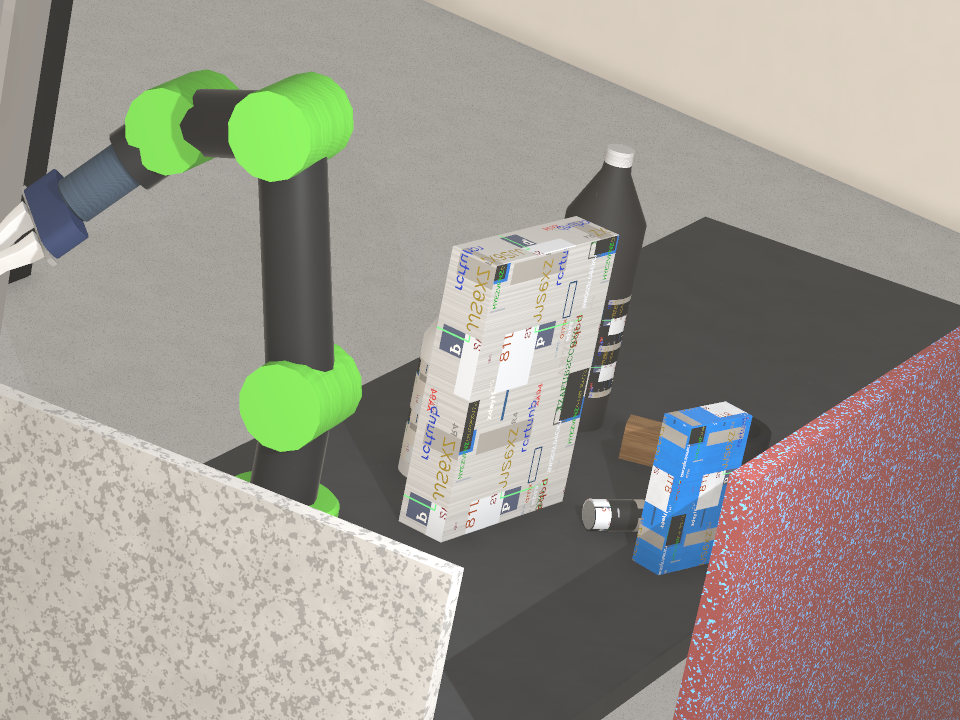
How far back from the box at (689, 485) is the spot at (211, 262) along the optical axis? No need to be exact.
About 2.5 m
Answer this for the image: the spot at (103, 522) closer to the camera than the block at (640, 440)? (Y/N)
Y
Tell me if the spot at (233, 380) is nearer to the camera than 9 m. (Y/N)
Y
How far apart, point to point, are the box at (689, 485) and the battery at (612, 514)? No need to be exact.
About 0.1 m
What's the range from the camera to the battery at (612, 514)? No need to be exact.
About 3.8 m
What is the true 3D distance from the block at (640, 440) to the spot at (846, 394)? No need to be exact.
About 0.4 m
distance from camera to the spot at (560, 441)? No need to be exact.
About 3.8 m
